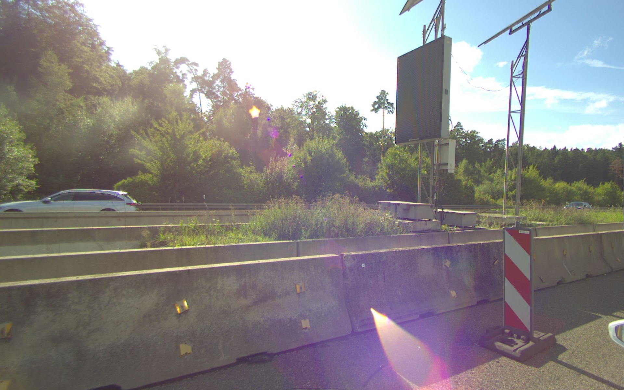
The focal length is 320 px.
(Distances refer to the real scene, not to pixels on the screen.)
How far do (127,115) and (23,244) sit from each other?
38607 mm

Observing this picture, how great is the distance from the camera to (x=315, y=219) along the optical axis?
5774mm

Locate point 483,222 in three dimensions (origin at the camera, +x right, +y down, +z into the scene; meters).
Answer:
(4.62, 0.66, 8.74)

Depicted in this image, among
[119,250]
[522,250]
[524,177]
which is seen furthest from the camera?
[524,177]

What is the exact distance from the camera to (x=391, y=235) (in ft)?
19.2

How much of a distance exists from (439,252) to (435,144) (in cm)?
398

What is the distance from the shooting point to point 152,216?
1003cm

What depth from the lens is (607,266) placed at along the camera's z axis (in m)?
7.02

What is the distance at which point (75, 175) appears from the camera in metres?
34.8

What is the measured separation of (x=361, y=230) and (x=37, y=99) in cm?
4235

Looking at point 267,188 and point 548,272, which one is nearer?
point 548,272

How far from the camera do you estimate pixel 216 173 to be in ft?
83.9

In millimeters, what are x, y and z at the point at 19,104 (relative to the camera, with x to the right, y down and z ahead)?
(-31445, -9492, 34172)

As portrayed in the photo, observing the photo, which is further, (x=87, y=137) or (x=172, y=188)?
(x=87, y=137)

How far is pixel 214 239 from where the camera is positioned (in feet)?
15.1

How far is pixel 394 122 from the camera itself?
780 cm

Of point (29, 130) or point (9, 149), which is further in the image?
point (29, 130)

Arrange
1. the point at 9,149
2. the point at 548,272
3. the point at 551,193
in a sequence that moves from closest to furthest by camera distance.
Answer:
the point at 548,272
the point at 9,149
the point at 551,193

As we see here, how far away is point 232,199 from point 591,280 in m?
23.1

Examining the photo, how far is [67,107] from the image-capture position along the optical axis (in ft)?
120

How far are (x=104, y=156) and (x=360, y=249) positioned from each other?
123ft

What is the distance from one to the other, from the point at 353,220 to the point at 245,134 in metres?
51.6

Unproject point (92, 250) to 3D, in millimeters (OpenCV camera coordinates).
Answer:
(-3440, 798, 4970)
